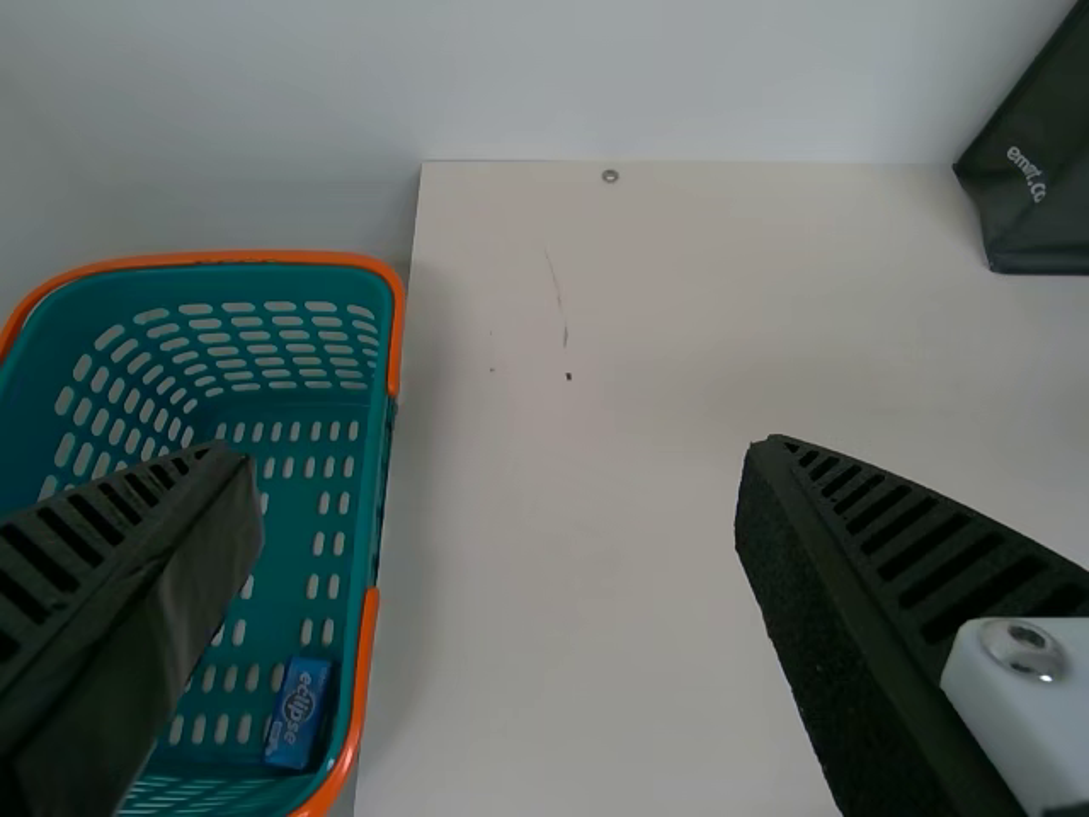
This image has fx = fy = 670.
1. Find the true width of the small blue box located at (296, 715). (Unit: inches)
1.5 inches or so.
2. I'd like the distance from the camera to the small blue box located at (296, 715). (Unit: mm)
500 millimetres or so.
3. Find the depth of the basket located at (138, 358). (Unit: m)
About 0.544 metres from the camera.
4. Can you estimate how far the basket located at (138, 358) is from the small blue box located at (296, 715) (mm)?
It comes to 314 millimetres.
